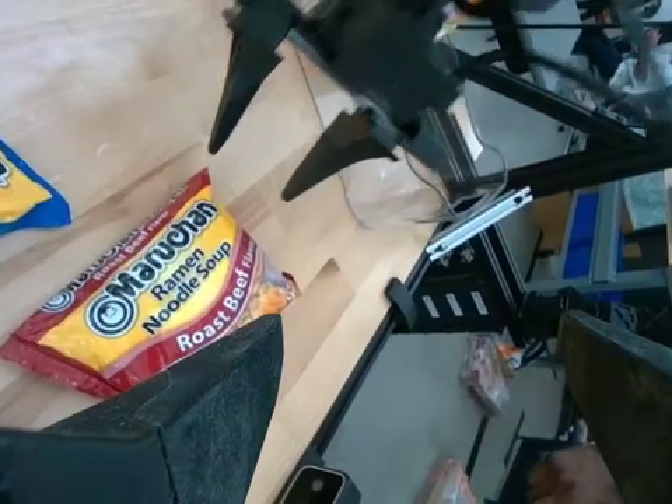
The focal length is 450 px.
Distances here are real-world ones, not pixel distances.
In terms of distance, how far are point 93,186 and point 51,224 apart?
3.4 cm

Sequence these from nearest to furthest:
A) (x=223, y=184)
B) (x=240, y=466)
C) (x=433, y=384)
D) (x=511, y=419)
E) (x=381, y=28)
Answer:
(x=240, y=466) → (x=381, y=28) → (x=223, y=184) → (x=433, y=384) → (x=511, y=419)

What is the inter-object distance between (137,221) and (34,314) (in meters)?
0.078

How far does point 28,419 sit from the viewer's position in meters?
0.233

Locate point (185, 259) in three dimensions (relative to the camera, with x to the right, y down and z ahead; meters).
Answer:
(-0.085, 0.004, 0.268)

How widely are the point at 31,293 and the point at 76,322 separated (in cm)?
3.1

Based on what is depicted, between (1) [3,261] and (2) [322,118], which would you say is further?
(2) [322,118]

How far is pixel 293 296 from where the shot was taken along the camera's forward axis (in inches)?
12.66

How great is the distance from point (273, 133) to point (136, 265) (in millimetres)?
176

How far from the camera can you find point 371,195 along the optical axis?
18.61 inches

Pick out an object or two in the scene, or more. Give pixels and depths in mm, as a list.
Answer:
- red-and-yellow Roast Beef packet (137, 303): 249 mm

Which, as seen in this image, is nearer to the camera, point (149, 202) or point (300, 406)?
point (149, 202)

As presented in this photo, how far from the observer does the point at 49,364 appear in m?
0.229

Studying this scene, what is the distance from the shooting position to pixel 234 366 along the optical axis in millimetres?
82

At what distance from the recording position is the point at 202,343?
267 mm

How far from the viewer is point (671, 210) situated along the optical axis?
1987mm

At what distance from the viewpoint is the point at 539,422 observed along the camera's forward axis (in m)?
2.965

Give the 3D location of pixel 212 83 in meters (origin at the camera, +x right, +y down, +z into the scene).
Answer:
(-0.090, -0.124, 0.343)
